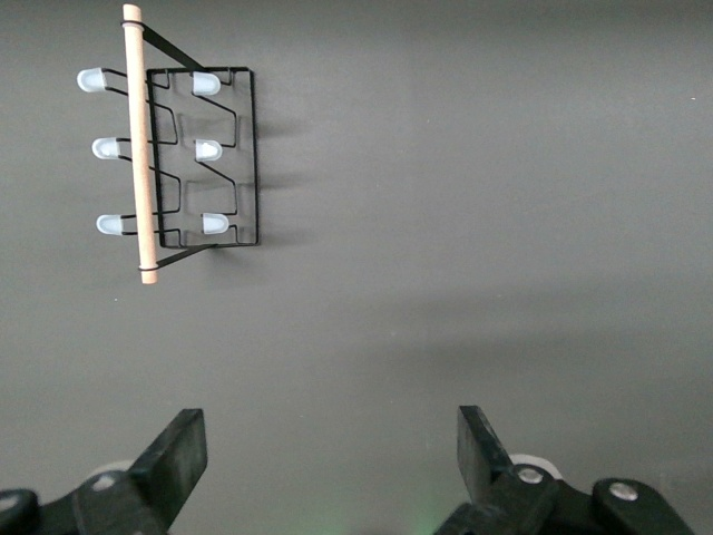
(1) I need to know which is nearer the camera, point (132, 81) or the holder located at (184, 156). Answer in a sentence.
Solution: Point (132, 81) and the holder located at (184, 156) differ in depth, and the closer of them is point (132, 81).
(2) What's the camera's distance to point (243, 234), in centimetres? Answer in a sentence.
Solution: Point (243, 234) has a depth from the camera of 58.3 cm.
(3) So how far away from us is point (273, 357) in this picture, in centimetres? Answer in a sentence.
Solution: Relative to the camera, point (273, 357) sits at a depth of 61.5 cm.
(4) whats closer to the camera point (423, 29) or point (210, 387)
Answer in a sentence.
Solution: In this photo, of point (423, 29) and point (210, 387), the one closer to the camera is point (423, 29).
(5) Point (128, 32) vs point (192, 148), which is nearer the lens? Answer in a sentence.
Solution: Point (128, 32) and point (192, 148) differ in depth, and the closer of them is point (128, 32).
